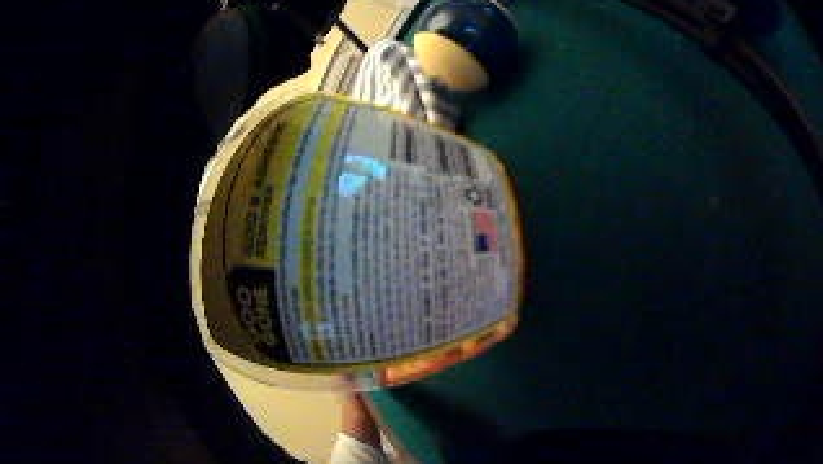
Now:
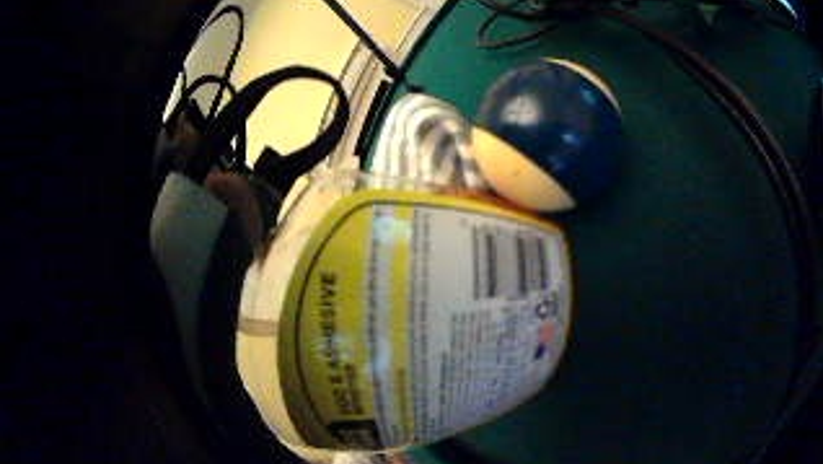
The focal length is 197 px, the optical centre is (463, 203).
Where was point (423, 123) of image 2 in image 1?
[385, 49]
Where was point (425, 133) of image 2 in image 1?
[387, 55]
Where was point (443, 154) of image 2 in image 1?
[402, 66]
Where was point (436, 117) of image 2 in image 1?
[398, 48]
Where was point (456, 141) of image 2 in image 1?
[411, 58]
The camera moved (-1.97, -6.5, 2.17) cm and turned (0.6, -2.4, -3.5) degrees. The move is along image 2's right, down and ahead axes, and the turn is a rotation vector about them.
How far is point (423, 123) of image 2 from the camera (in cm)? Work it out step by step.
Match in image 1: (385, 49)
Lens distortion: too large to triangulate
Estimated depth ≈ 8.2 cm
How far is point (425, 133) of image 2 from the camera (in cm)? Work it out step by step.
Match in image 1: (387, 55)
Lens distortion: too large to triangulate
Estimated depth ≈ 8.2 cm
